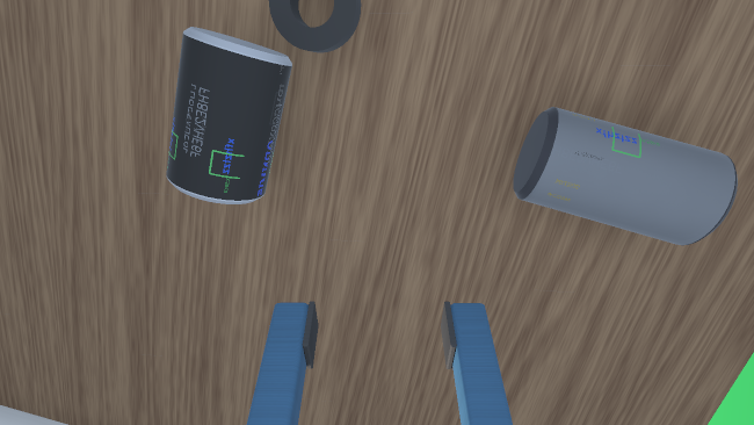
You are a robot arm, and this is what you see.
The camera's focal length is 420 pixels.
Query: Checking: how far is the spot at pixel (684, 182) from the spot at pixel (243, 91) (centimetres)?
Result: ~28.5 cm
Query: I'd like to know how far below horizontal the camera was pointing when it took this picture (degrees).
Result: ~71°
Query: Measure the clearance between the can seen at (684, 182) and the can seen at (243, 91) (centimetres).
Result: ~17.9 cm
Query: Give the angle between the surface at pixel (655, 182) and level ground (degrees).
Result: ~11°
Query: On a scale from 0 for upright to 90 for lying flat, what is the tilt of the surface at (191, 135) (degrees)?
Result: ~79°
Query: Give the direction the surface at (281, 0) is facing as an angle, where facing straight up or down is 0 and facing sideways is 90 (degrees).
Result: ~0°
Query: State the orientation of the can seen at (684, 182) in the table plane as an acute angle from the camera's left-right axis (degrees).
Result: ~15°
